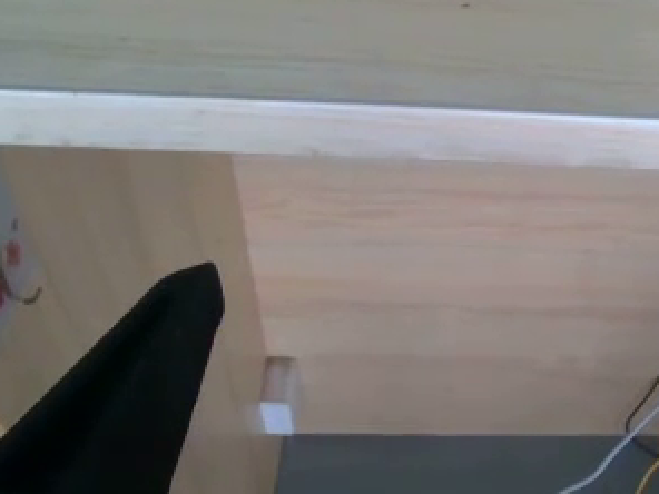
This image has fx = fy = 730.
(1) what's the real distance point (406, 196) to point (252, 90)
Reply in plain English.
Solution: My estimate is 69.7cm.
(2) Work out how far point (406, 196) is from the camera's viewpoint. Reply in plain English.
Solution: Maybe 89.7cm.
(3) What's the straight distance from point (259, 81) over to point (7, 136)? Reply in plain English.
Solution: Best guess: 7.0cm.
(4) Judging from the image, how far is point (522, 488) from point (12, 172)? Reply in plain English.
Solution: Estimated: 98.8cm.
